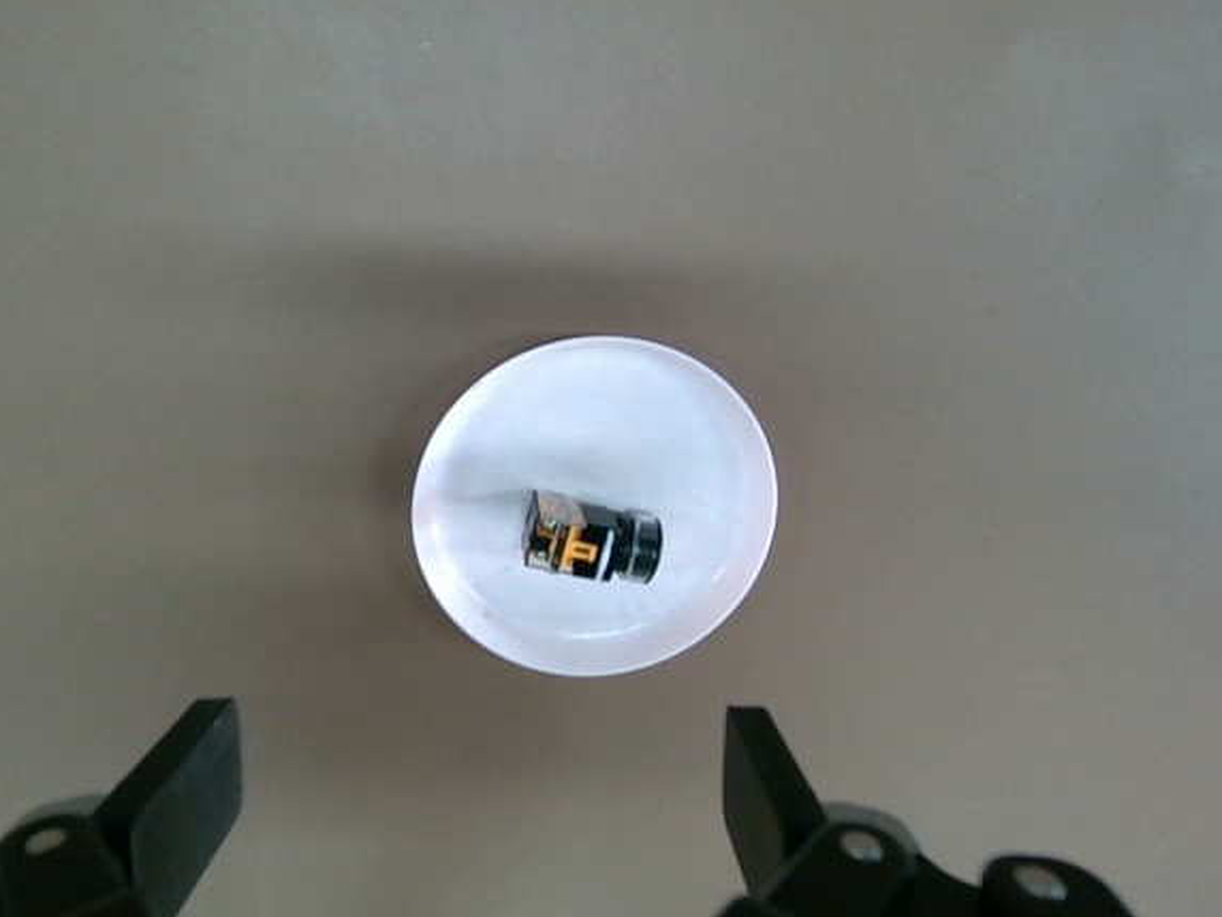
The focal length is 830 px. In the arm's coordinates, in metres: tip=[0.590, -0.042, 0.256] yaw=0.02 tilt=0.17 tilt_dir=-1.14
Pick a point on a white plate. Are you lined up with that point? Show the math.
White plate: pixel (603, 420)
Where the gripper would land: (480, 408)
Offset right in the image ≈ 0.062 m
Offset up in the image ≈ -0.008 m
Image right, in the arm's axes = (cos(yaw), sin(yaw)) = (cos(0.02), sin(0.02)) = (1.000, 0.020)
Image up, in the arm's axes = (-sin(yaw), cos(yaw)) = (-0.020, 1.000)
Move = offset right * image right + offset up * image up = 0.062 * (1.000, 0.020) + (-0.008) * (-0.020, 1.000) = (0.062, -0.007) m
Goal = tip + move = (0.590, -0.042) + (0.062, -0.007) = (0.652, -0.049) m
Distance to move = sqrt(0.062^2 + (-0.007)^2) = 0.062 m
Lined up (within 0.02 m)? 0.062 >= 0.02, so no
